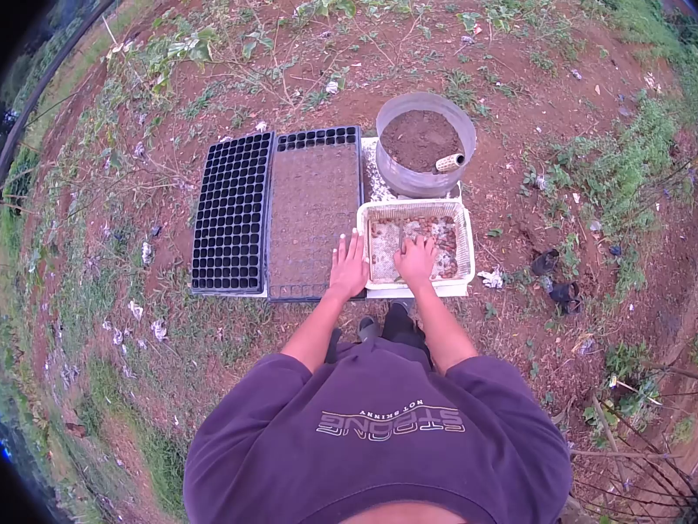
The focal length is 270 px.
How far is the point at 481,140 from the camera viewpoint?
4.768 feet

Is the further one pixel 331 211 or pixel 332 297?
pixel 331 211

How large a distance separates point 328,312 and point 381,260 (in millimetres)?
267

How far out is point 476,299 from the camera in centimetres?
133.6

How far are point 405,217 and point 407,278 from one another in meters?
0.210

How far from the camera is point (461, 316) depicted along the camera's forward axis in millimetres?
1335

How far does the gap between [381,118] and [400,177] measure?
0.158m

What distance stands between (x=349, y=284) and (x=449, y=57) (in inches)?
83.15

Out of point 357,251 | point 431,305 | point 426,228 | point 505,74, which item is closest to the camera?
point 431,305

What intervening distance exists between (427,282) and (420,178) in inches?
9.97

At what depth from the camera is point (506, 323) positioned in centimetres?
127.7

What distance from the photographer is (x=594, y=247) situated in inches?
45.87

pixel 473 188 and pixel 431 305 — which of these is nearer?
pixel 431 305

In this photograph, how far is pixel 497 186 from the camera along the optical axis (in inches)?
56.31

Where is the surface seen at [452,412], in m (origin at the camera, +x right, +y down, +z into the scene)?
(0.107, 0.162, 0.237)

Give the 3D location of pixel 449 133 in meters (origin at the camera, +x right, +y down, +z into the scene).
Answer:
(0.266, -0.351, 0.628)

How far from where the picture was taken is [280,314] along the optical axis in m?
1.518

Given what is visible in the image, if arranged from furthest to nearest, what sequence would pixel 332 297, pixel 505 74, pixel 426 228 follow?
pixel 505 74, pixel 426 228, pixel 332 297

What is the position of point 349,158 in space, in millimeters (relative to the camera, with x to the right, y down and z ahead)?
(-3, -303, 742)

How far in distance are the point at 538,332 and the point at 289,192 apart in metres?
1.507

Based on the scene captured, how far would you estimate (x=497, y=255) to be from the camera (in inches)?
53.12

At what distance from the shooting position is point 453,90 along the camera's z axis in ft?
4.730
